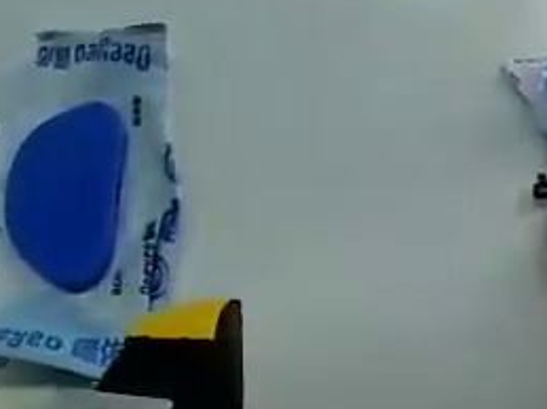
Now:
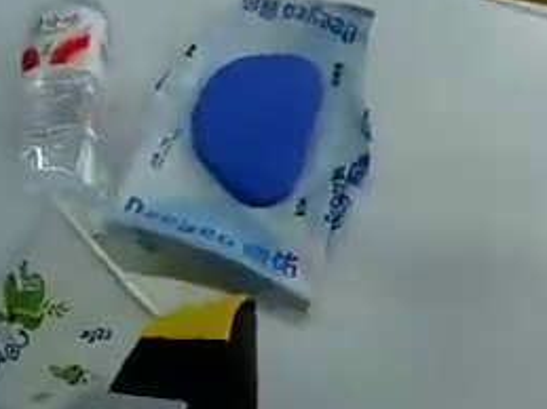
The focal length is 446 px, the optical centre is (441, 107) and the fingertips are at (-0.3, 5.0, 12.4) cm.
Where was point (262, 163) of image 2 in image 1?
[77, 241]
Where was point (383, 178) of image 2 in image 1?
[198, 224]
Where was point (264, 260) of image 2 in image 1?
[93, 353]
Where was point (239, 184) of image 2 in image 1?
[59, 272]
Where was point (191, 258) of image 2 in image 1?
[30, 368]
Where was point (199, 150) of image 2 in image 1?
[18, 246]
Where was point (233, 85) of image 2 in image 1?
[36, 159]
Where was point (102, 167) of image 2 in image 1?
out of view
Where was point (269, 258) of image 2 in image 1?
[98, 348]
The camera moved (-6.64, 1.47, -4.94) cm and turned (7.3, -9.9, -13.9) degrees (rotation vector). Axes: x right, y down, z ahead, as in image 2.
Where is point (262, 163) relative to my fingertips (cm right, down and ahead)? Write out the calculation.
In image 1: (77, 241)
Lens distortion: too large to triangulate
Depth ≈ 22.3 cm
Right of the camera ≈ -9.5 cm
Down from the camera ≈ 3.0 cm
Offset = (right, down, depth) − fingertips = (-9.5, 3.0, 22.3) − (-0.3, 5.0, 12.4) = (-9.2, -2.0, 9.9) cm
Between the fingers? no
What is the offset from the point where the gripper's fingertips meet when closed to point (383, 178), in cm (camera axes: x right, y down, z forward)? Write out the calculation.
In image 1: (198, 224)
Lens distortion: too large to triangulate
Depth ≈ 26.2 cm
Right of the camera = (x − centre x) × depth / focal length = (383 − 441) × 26.2 / 446 = -3.4 cm
Down from the camera = (y − centre y) × depth / focal length = (178 − 107) × 26.2 / 446 = 4.2 cm
Offset = (right, down, depth) − fingertips = (-3.4, 4.2, 26.2) − (-0.3, 5.0, 12.4) = (-3.1, -0.8, 13.8) cm
Between the fingers? no
